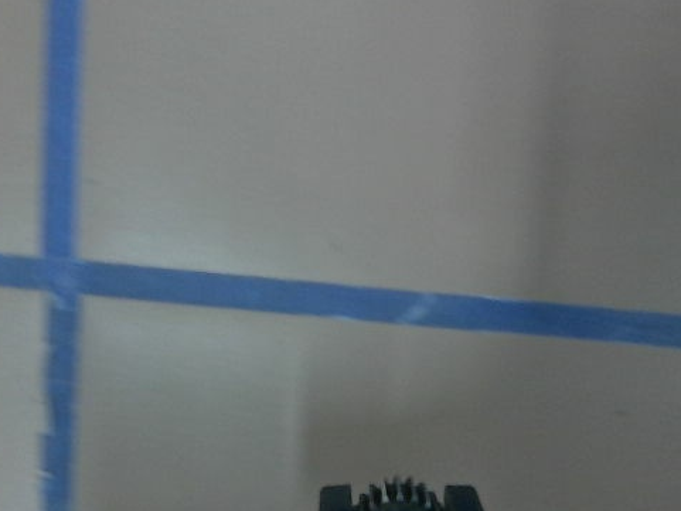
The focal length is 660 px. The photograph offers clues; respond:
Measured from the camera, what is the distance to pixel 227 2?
19.0 centimetres

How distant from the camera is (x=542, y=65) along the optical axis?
19.2cm

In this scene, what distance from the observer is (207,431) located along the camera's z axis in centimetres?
19.2

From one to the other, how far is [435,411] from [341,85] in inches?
3.89

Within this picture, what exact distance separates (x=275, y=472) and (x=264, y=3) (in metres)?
0.136

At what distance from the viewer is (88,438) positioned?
0.629 ft

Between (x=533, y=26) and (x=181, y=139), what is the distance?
10.6cm

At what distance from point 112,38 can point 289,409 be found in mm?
118

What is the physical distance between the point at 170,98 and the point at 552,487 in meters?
0.160

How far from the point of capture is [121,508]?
0.631 feet

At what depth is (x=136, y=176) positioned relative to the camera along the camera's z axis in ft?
0.625

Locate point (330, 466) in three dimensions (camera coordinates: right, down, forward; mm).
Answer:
(-3, 63, 193)

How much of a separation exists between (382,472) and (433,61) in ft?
0.397

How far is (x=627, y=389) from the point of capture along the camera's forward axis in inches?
7.61

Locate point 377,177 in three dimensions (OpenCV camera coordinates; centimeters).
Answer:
(1.1, -2.2, 19.1)

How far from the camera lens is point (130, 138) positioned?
0.625 feet

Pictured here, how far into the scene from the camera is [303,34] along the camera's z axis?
0.191 metres

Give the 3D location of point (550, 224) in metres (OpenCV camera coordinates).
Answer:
(0.061, -0.009, 0.192)
